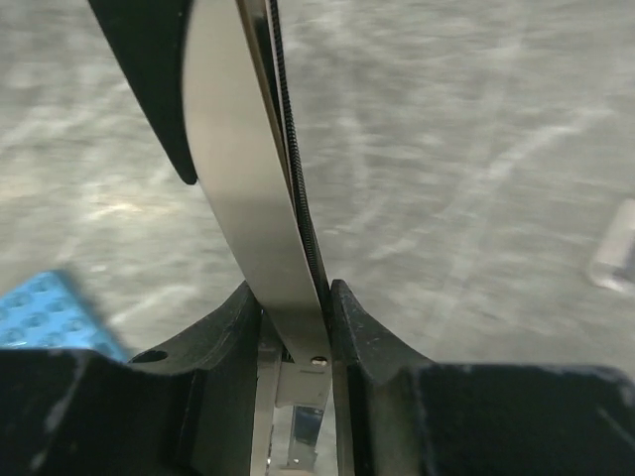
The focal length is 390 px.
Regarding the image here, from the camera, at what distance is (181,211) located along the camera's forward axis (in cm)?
28.6

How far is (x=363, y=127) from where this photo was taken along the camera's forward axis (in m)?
0.33

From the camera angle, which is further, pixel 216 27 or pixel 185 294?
pixel 185 294

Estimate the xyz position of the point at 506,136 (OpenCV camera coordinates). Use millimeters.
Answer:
(180, -99, 365)

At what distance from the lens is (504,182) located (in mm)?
365

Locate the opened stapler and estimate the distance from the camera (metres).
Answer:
(243, 198), 0.088 metres

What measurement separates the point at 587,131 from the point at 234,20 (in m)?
0.45

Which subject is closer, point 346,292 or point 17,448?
point 17,448

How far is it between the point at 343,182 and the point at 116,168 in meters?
0.17

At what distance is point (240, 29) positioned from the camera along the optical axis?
66mm

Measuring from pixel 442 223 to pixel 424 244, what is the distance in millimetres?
26

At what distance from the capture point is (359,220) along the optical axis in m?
0.33

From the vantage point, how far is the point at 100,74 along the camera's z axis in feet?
0.89

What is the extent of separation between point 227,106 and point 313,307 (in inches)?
2.54

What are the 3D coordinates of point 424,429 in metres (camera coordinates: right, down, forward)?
(0.009, 0.016, 0.032)

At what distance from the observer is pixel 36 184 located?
0.855 ft

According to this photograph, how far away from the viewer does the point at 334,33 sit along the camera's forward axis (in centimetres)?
31.8

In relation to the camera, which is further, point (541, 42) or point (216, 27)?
point (541, 42)
